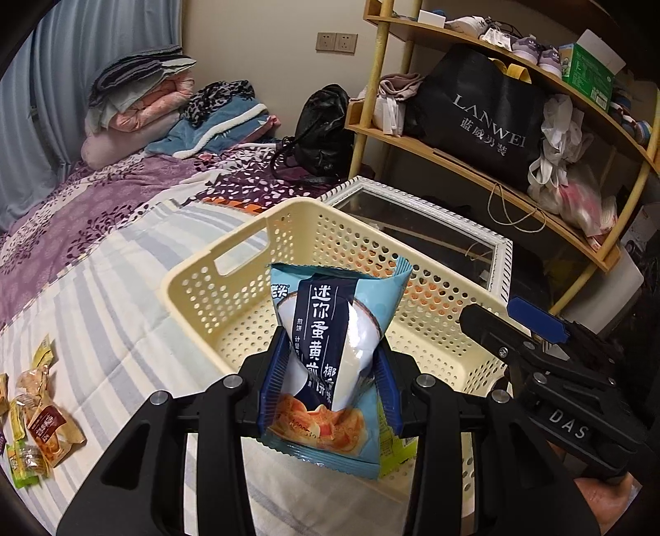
Question: Are the camera and the cream perforated basket near (198, 285) separated by more than 480 millimetres? Answer yes or no.
Answer: no

Question: nearer the camera? the light blue snack bag near (334, 355) or pixel (169, 239)
Answer: Looks like the light blue snack bag near (334, 355).

Question: Compare pixel (486, 197) with pixel (196, 105): which one is closer to the camera?
Answer: Pixel (486, 197) is closer to the camera.

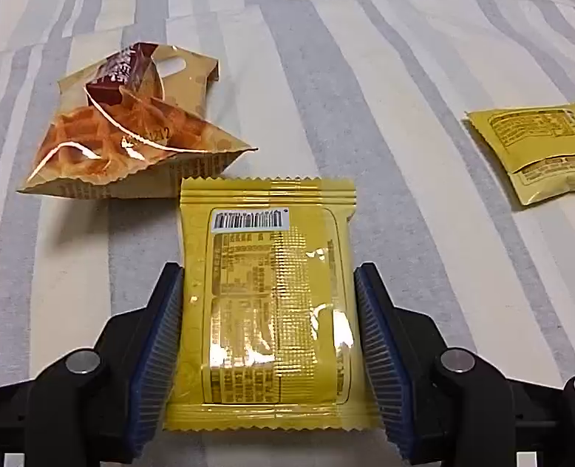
Question: Are the camera and pixel (497, 283) separated by more than 66 millimetres? Answer yes or no.
Answer: yes

Question: nearer the camera? the orange waffle bag near (132, 145) or the flat yellow snack packet near (267, 307)
Answer: Looks like the flat yellow snack packet.

Question: Compare pixel (137, 1) with pixel (569, 304): which one is closer to the camera?
Answer: Pixel (569, 304) is closer to the camera.

